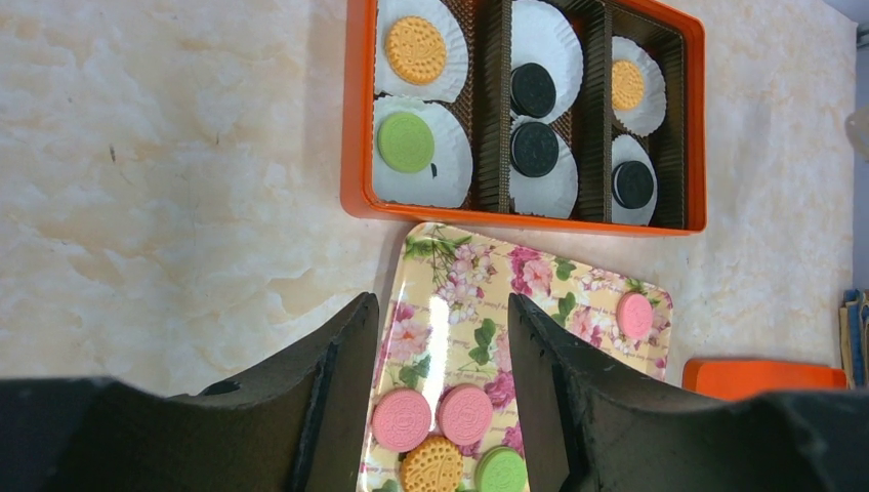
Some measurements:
Tearing strips off a print of this image starting at its top, which of the pink cookie @ (403,412) or the orange cookie @ (414,41) is torn away first? -> the orange cookie
If a horizontal line swept down the image from its top edge, which would it touch first, the orange cookie @ (414,41) or the green cookie @ (406,138)? -> the orange cookie
